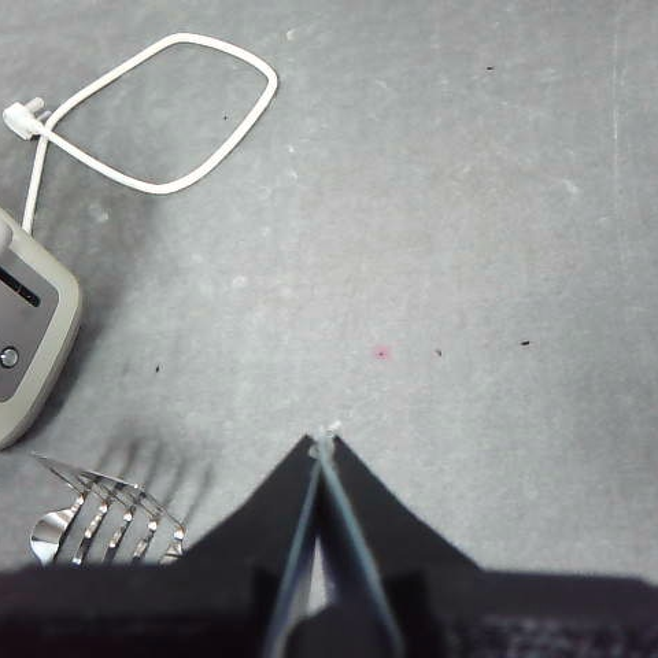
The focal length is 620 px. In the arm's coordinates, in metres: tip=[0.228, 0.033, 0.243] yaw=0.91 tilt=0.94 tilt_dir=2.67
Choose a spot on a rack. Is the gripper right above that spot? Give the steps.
Rack: at (108, 516)
Going straight down, the gripper lands at: (432, 600)
Error right in the image ≈ -0.197 m
Error up in the image ≈ 0.052 m
Image right, in the arm's axes = (cos(yaw), sin(yaw)) = (cos(0.91), sin(0.91)) = (0.614, 0.790)
Image up, in the arm's axes = (-sin(yaw), cos(yaw)) = (-0.790, 0.614)
Move = error right × image right + error up × image up = -0.197 × (0.614, 0.790) + 0.052 × (-0.790, 0.614) = (-0.162, -0.124) m
New position = tip + move = (0.228, 0.033) + (-0.162, -0.124) = (0.066, -0.091) m
Distance to move = √((-0.162)² + (-0.124)²) = 0.204 m
Lined up (within 0.02 m)? 0.204 ≥ 0.02, so no
